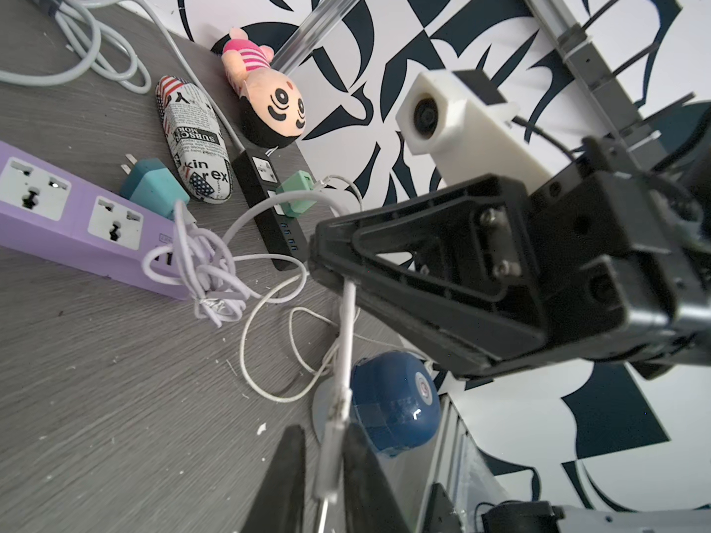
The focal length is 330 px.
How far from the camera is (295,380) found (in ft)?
1.184

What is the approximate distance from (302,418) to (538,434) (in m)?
0.511

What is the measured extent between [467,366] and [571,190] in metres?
0.070

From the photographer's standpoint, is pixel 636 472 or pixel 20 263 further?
pixel 636 472

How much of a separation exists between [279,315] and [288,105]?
30.2 centimetres

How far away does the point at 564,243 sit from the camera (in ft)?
0.388

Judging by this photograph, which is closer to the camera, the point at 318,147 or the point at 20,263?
the point at 20,263

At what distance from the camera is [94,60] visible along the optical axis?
28.5cm

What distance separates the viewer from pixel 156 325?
0.818 ft

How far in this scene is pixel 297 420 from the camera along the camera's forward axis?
337 mm

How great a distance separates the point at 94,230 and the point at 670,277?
0.283 meters

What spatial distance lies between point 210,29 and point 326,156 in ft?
0.982

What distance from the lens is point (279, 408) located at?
0.324m

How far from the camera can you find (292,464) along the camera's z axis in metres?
0.076

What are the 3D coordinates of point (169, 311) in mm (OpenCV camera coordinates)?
(-156, 36, 263)

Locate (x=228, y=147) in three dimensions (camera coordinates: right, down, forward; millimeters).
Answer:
(-182, -159, 452)

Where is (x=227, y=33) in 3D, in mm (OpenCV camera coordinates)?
(-230, -389, 558)

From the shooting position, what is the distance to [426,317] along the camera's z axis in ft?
0.380

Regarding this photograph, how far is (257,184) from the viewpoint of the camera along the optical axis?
1.391ft

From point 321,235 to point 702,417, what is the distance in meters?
0.743

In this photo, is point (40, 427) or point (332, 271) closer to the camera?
point (332, 271)

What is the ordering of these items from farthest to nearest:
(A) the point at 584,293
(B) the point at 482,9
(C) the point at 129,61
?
(B) the point at 482,9
(C) the point at 129,61
(A) the point at 584,293

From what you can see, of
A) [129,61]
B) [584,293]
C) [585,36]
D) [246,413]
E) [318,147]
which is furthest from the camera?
[318,147]
